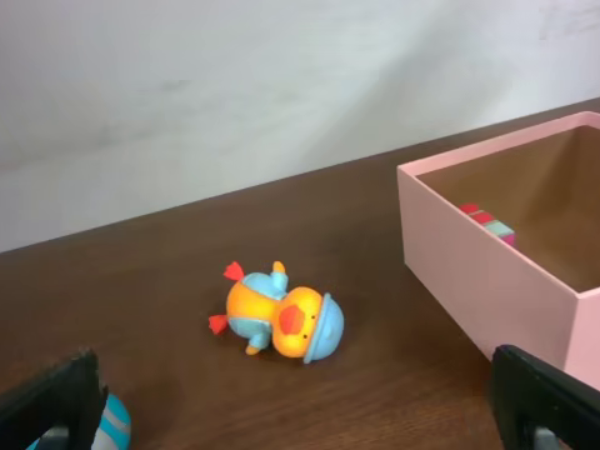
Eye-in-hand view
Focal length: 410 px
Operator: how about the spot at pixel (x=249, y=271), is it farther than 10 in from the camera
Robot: Yes
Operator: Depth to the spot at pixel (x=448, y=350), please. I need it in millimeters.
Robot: About 296 mm
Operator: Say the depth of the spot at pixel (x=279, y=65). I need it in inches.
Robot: About 21.8 in
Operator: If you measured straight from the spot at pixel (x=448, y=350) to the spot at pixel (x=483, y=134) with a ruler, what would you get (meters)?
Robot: About 0.442 m
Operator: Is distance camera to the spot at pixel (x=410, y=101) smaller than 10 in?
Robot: No
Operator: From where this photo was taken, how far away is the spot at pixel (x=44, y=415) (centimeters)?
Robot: About 7.4 cm
